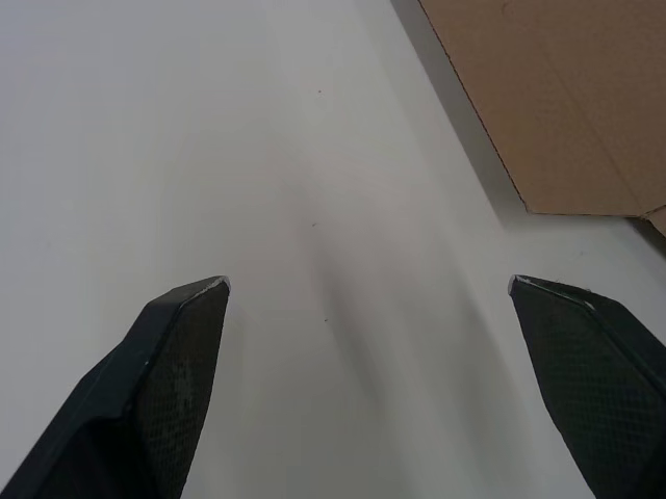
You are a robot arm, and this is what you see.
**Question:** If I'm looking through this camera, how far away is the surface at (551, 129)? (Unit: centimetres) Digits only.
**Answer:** 14.5

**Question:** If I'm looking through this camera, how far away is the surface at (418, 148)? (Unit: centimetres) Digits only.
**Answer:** 16.3

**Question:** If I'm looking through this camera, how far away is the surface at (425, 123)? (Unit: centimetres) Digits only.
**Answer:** 16.7

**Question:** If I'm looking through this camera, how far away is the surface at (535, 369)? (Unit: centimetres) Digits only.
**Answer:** 9.1

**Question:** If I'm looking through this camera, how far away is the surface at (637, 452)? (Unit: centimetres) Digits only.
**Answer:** 6.0

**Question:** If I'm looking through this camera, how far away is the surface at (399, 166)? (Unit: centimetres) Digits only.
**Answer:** 16.0

